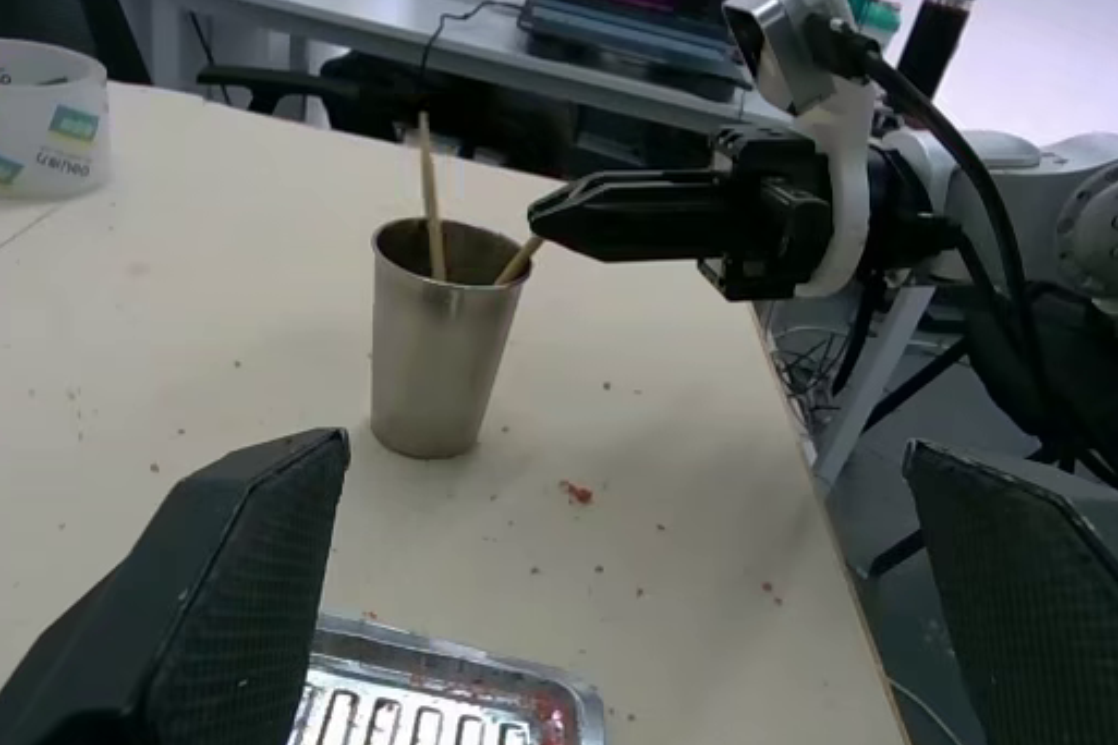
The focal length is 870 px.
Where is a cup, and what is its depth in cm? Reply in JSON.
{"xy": [441, 332], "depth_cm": 33.4}
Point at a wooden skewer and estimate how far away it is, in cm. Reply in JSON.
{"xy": [517, 264], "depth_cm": 33.6}
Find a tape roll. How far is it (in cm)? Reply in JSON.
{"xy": [14, 112], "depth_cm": 47.9}
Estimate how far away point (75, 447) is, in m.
0.319
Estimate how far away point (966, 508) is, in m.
0.089
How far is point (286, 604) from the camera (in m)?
0.082
